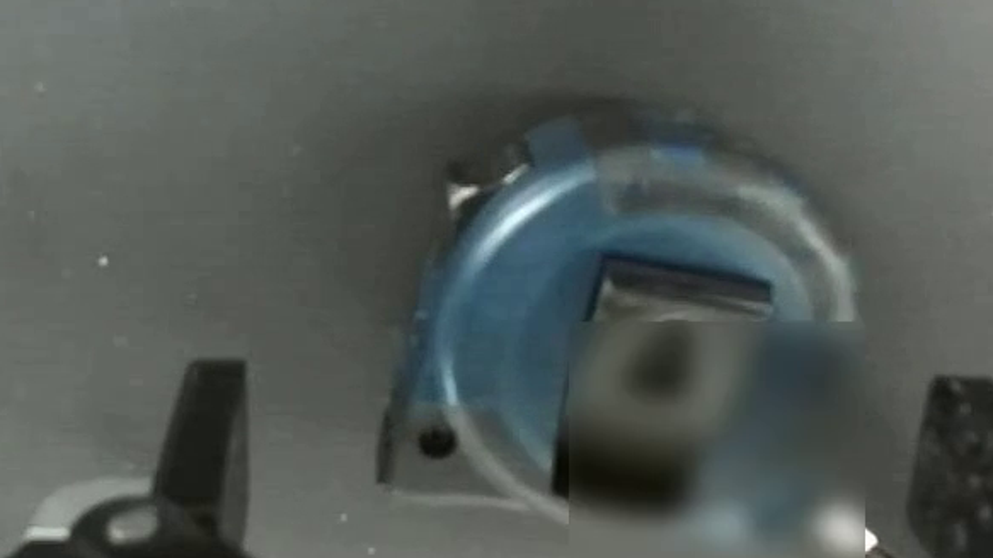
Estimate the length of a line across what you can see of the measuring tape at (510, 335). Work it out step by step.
Real span: about 5.9 cm
Opposite edges: (617, 517), (684, 114)
Span in the image = sqrt((684 - 617)^2 + (517 - 114)^2) = 409 px
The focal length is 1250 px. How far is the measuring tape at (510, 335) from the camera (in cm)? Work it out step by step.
Distance = focal length * real span / span in the image = 1250 * 5.9 / 409 = 18.0 cm
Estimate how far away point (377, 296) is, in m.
0.202
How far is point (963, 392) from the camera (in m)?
0.150
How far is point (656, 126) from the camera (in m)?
0.184
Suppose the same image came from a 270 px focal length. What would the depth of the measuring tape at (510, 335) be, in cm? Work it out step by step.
Distance = focal length * real span / span in the image = 270 * 5.9 / 409 = 3.9 cm
